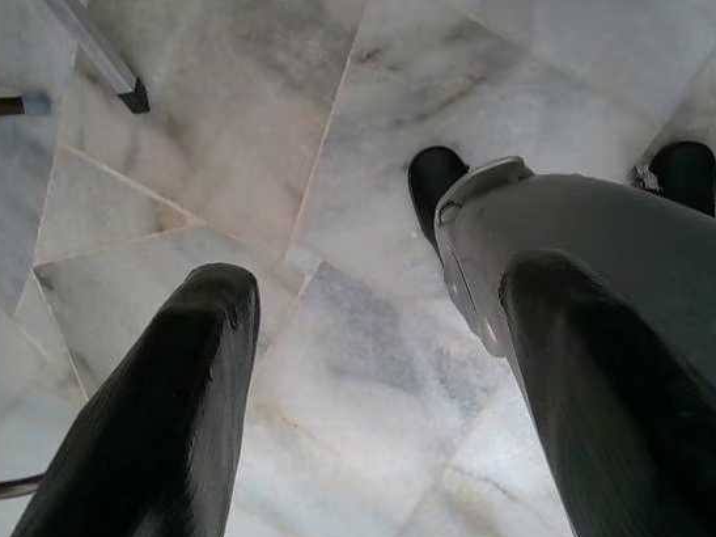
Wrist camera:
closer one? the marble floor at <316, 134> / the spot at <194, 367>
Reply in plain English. Between the marble floor at <316, 134> and the spot at <194, 367>, the one that comes first in depth is the spot at <194, 367>.
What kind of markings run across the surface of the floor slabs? Cloudy grey and brownish veins
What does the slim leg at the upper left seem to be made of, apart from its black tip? It looks like metal.
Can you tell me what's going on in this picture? Two dark gripper fingers reach over a pale stone floor, with a rounded grey object beside the right one and a metal leg with a black foot at the upper left.
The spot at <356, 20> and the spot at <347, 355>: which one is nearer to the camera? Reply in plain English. Between the spot at <356, 20> and the spot at <347, 355>, the one closer to the camera is the spot at <356, 20>.
